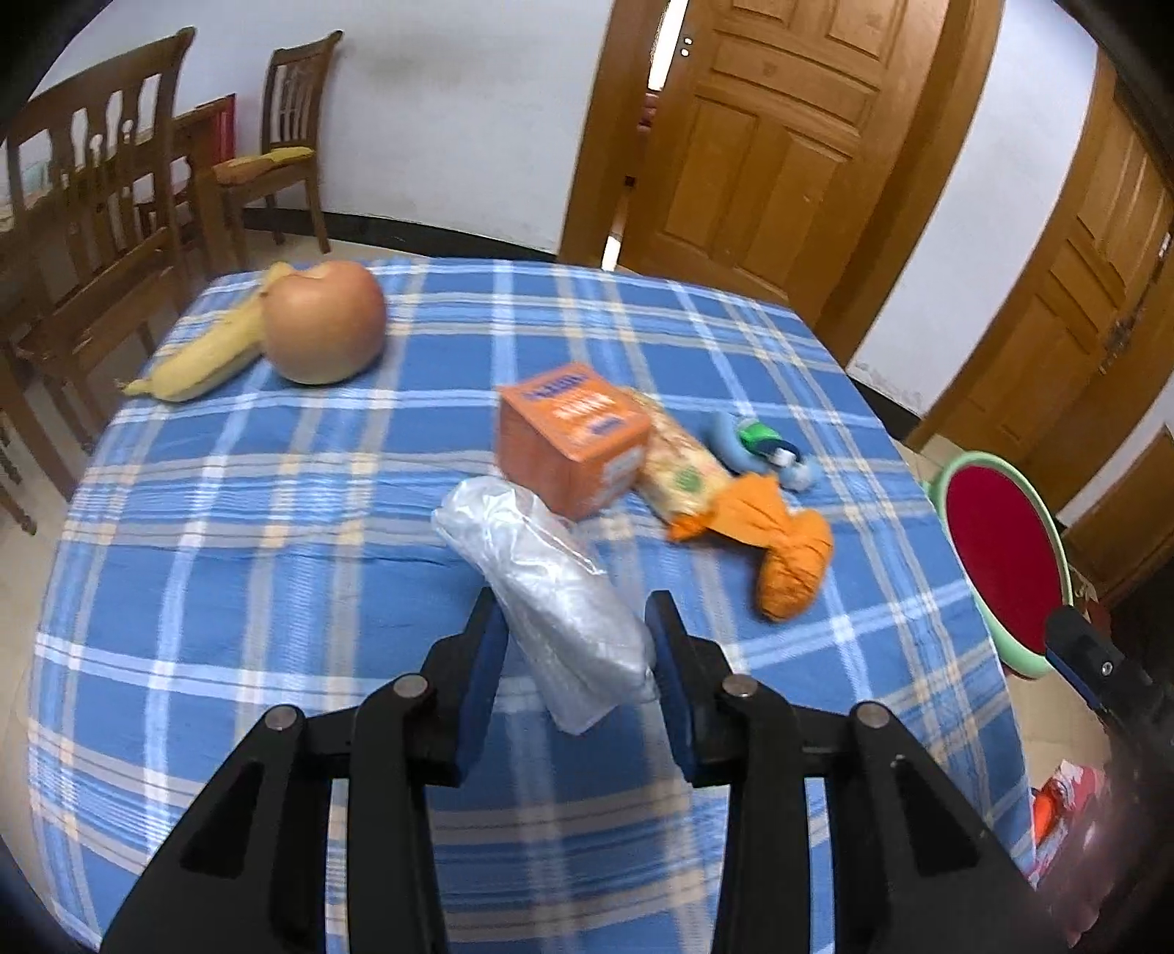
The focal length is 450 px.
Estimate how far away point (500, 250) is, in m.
1.364
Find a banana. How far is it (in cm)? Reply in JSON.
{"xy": [226, 349], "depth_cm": 19.1}
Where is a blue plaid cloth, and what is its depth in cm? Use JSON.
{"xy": [250, 555], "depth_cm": 15.2}
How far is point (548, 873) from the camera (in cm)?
10.7
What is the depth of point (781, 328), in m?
0.372
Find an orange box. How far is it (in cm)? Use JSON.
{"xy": [572, 439], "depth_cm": 16.5}
